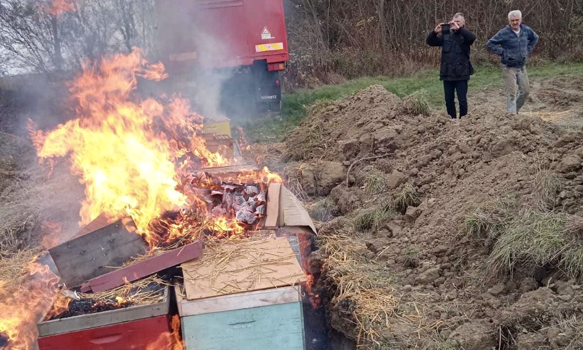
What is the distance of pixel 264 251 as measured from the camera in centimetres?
444

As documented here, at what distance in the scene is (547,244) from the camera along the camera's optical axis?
12.2 feet

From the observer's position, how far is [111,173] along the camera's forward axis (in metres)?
5.52

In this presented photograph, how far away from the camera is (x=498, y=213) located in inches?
172

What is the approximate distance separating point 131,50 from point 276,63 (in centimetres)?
336

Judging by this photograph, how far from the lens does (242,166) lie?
661 cm

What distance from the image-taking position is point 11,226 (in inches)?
259

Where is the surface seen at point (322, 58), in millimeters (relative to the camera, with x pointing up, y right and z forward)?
(3686, 977, 16422)

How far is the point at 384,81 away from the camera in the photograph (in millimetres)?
14883

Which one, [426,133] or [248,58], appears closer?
[426,133]

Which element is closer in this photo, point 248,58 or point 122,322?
point 122,322

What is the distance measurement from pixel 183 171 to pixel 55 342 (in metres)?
2.74

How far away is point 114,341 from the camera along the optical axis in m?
3.73

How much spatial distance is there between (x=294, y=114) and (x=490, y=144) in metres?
7.72

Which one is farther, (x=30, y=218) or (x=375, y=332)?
(x=30, y=218)

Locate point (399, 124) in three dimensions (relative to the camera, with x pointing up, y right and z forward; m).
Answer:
(0.71, 1.53, 7.35)

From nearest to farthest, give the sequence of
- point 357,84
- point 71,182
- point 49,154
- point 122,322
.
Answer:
point 122,322 < point 49,154 < point 71,182 < point 357,84

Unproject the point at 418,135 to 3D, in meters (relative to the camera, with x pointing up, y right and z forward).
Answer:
(0.52, 1.68, 6.84)

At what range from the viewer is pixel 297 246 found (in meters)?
4.66

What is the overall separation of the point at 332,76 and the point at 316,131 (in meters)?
7.41

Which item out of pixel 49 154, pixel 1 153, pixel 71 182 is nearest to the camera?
pixel 49 154

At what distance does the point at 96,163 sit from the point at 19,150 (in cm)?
586

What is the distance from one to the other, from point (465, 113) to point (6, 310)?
669 centimetres
